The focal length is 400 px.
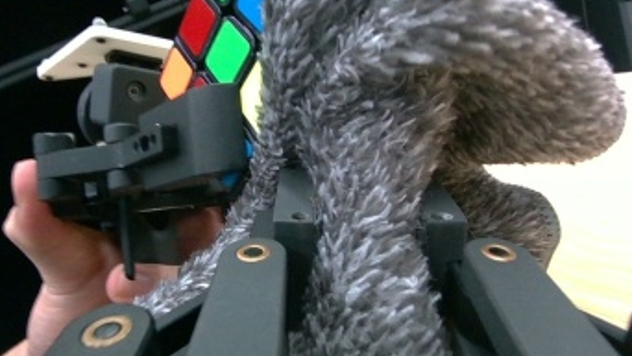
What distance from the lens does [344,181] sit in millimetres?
75

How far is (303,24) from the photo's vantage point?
0.077 meters

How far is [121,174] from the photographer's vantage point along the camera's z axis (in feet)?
0.399

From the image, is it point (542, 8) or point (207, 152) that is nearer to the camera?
point (542, 8)

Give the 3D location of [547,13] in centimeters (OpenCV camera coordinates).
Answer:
(3.7, -2.7, 6.3)

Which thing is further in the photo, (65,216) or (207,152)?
(65,216)

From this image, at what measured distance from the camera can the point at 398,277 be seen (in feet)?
0.225

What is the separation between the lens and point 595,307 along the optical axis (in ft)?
0.748

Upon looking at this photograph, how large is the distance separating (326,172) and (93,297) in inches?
6.18

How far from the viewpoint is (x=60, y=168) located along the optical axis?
123 mm

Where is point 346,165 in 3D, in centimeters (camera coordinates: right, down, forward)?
(0.6, -0.2, 7.5)

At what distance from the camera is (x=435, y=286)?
0.075 m

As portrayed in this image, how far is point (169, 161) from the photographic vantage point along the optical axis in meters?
0.110

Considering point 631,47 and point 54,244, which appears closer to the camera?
point 54,244

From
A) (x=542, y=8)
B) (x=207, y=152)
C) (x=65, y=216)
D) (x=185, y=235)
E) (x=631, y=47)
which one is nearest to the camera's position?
(x=542, y=8)

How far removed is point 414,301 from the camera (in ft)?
0.221

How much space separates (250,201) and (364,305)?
1.55 inches

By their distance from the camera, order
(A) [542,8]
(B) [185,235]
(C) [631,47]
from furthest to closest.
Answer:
1. (C) [631,47]
2. (B) [185,235]
3. (A) [542,8]

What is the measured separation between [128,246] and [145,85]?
8.5 cm

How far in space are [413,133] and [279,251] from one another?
0.033m

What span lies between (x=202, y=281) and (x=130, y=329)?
0.031 m

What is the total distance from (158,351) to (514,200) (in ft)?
0.315

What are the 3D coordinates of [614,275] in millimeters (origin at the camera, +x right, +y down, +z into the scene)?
(179, 59, 239)
